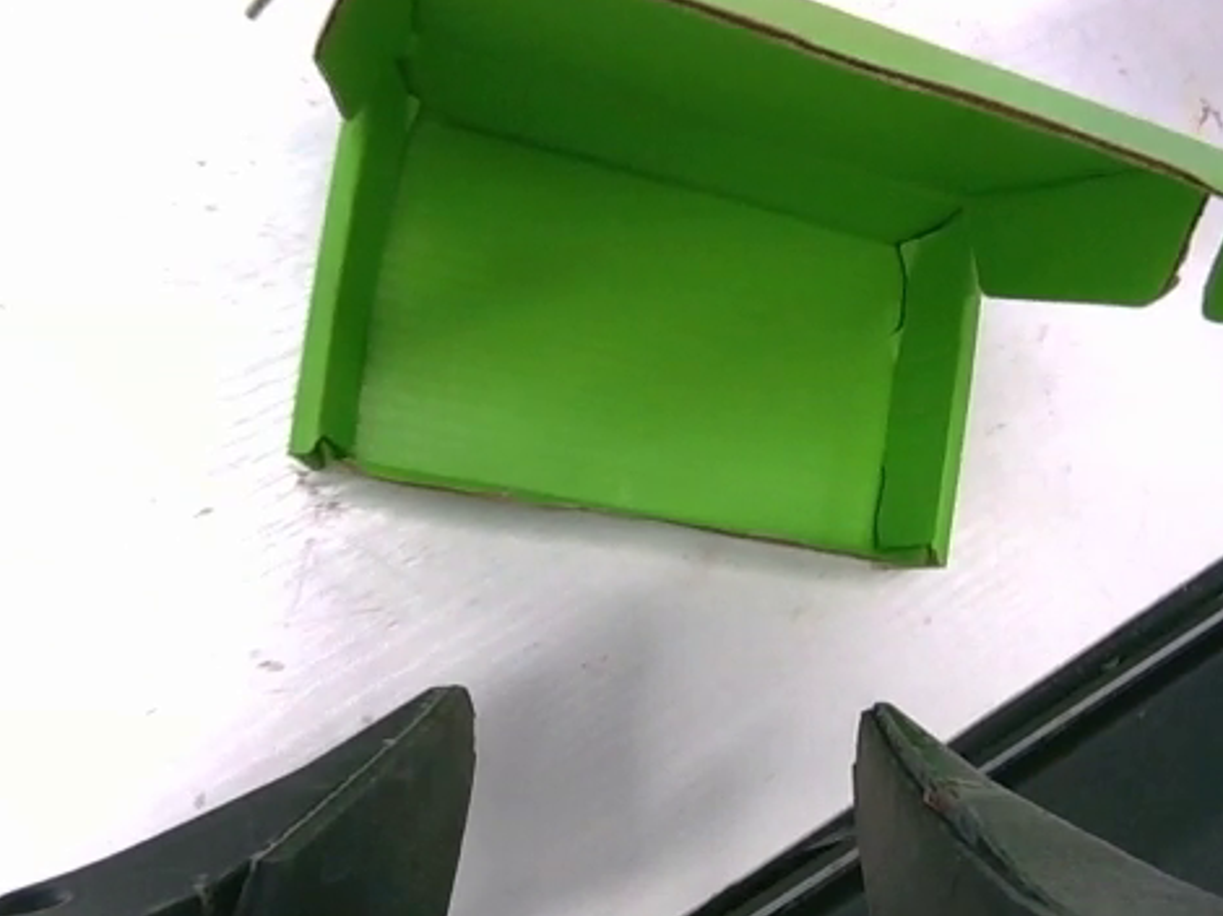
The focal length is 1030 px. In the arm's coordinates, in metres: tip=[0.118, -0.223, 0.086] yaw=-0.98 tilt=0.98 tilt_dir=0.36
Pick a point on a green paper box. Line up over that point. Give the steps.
Green paper box: pixel (675, 227)
Going straight down, the gripper lands at: (566, 700)
Offset right in the picture: about 0.022 m
Offset up in the picture: about 0.102 m
Picture right, in the arm's axes = (cos(yaw), sin(yaw)) = (cos(-0.98), sin(-0.98)) = (0.557, -0.830)
Picture up, in the arm's axes = (-sin(yaw), cos(yaw)) = (0.830, 0.557)
Move = offset right * picture right + offset up * picture up = 0.022 * (0.557, -0.830) + 0.102 * (0.830, 0.557) = (0.097, 0.039) m
Target = tip + move = (0.118, -0.223) + (0.097, 0.039) = (0.215, -0.184) m
Length of the move = sqrt(0.097^2 + 0.039^2) = 0.105 m
Lined up before the move (within 0.02 m)? 0.105 >= 0.02, so no
